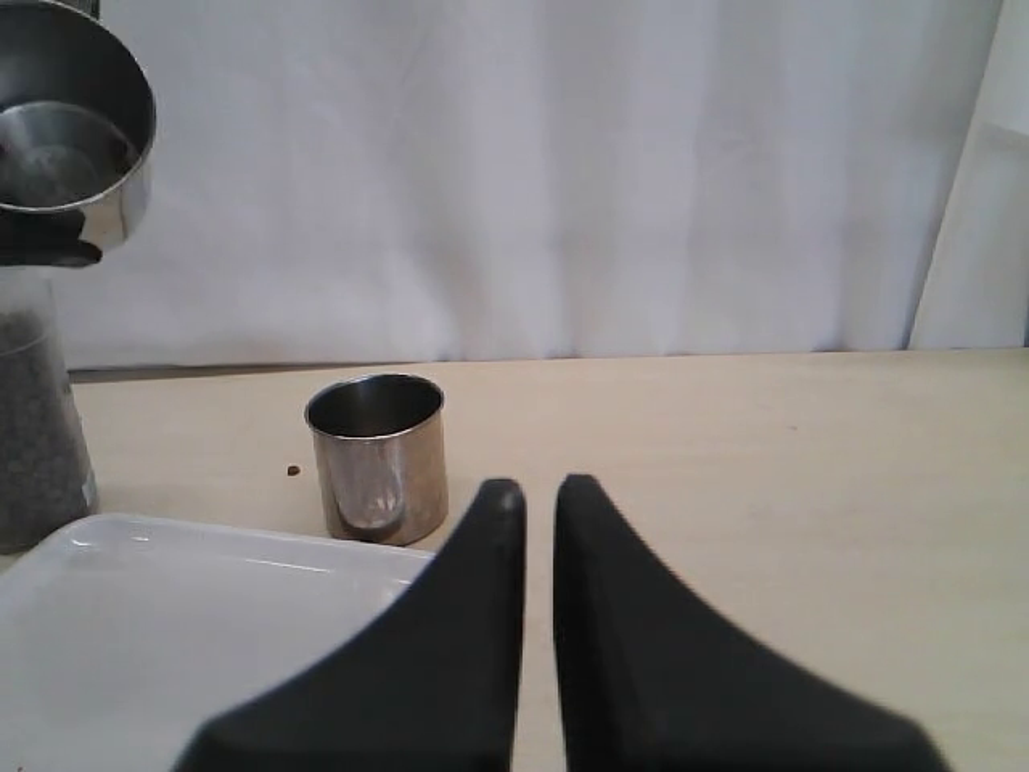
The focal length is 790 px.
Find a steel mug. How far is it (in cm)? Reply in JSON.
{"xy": [391, 441], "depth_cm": 44.9}
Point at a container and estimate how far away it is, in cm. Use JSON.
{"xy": [49, 486], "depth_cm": 48.2}
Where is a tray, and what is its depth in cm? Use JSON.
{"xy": [145, 626], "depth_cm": 42.0}
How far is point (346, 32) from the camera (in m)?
0.615
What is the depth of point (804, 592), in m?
0.430
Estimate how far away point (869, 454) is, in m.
0.559
